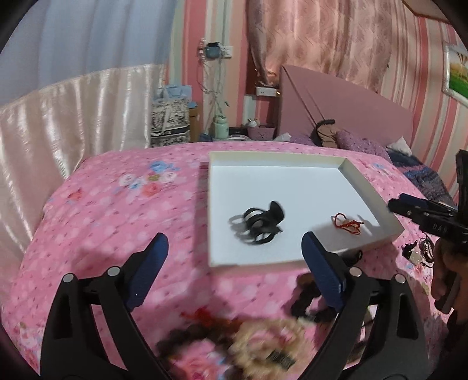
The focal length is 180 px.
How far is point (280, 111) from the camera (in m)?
1.133
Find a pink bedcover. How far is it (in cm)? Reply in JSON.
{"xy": [122, 198], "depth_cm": 25.7}
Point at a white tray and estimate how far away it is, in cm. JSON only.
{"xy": [314, 188], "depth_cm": 32.8}
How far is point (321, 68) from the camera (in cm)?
105.5
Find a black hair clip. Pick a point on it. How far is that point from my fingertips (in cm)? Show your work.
Where the fingertips would meet: pixel (233, 234), depth ≈ 13.1 cm
Black hair clip: pixel (262, 223), depth ≈ 22.0 cm
Ahead = object depth - fingertip depth = 22.0 - 13.1 = 8.9 cm
Right of the fingertips ≈ 3.6 cm
Down from the fingertips ≈ 1.1 cm
Distance = sqrt(ahead^2 + right^2 + down^2) = sqrt(8.9^2 + 3.6^2 + 1.1^2) = 9.7 cm
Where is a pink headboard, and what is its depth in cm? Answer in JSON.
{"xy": [359, 111], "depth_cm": 118.7}
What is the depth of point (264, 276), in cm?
19.0
